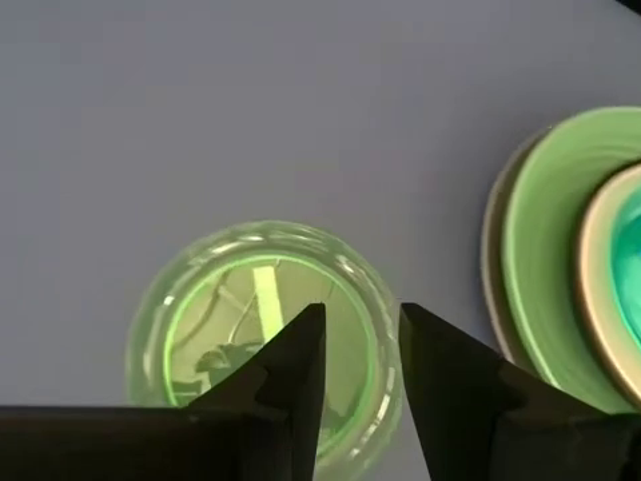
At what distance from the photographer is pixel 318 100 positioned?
0.991ft

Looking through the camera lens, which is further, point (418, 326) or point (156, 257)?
point (156, 257)

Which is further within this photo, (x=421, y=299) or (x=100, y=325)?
(x=421, y=299)

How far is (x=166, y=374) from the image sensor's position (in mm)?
235

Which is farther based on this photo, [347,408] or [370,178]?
[370,178]

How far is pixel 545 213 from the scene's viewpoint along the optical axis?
283 mm

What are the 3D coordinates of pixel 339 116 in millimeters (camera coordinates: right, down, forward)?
(13, -86, 302)

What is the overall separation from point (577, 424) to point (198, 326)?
0.743ft

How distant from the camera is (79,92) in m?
0.273

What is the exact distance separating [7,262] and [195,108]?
0.466ft

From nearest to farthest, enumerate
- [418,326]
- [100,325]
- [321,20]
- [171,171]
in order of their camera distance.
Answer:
[418,326] → [100,325] → [171,171] → [321,20]

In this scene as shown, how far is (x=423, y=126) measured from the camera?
0.314 meters

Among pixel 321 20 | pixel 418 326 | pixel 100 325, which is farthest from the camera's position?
pixel 321 20

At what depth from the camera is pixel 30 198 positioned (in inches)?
9.80

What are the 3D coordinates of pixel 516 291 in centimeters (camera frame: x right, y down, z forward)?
(11.6, 3.1, 25.5)

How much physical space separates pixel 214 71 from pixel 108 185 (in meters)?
0.104

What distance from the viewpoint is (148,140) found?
0.272 m

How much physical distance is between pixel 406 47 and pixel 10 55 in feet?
0.889

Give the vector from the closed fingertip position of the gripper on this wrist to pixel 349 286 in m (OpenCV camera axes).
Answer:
(0.008, 0.008, 0.159)

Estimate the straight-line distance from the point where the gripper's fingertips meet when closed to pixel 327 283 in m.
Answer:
0.158

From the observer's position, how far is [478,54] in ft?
1.128

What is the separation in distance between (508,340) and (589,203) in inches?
4.35

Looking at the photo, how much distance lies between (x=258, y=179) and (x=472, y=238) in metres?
0.149

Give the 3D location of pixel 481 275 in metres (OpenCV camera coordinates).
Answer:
(0.107, 0.024, 0.288)

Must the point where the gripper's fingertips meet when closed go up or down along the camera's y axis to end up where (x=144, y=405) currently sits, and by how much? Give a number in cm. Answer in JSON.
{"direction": "down", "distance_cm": 6.8}

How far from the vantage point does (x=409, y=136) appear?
1.013ft

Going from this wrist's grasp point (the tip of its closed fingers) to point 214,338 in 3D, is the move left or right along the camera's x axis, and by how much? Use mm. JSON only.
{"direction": "left", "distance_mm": 71}
